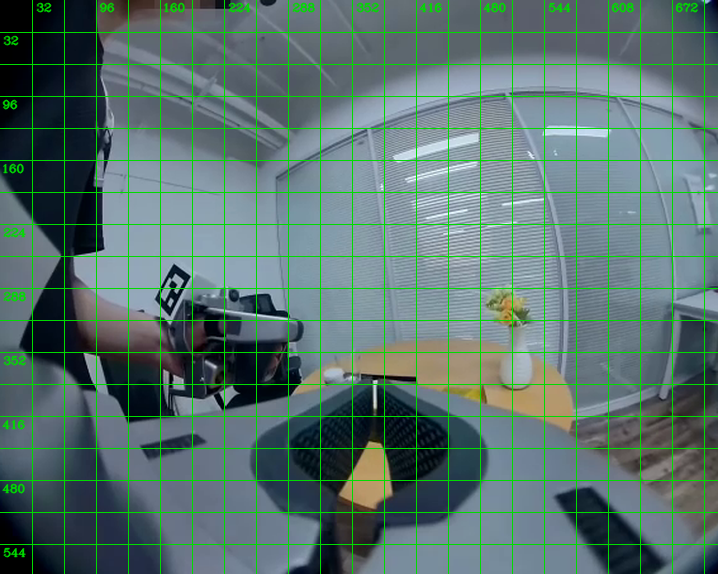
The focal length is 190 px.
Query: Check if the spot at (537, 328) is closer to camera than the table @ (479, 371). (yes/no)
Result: No.
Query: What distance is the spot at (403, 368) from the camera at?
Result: 76.6 cm.
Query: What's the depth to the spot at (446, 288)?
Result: 113.7 cm.
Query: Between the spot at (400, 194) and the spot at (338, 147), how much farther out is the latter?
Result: 23.4 cm.
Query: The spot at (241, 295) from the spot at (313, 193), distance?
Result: 114.5 cm.
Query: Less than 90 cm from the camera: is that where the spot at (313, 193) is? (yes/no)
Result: No.
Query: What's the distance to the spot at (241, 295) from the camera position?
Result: 166.1 cm.
